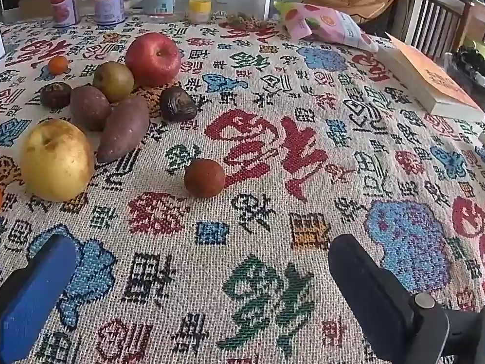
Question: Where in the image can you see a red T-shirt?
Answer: can't see any red T-shirt

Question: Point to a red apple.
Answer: [153, 59]

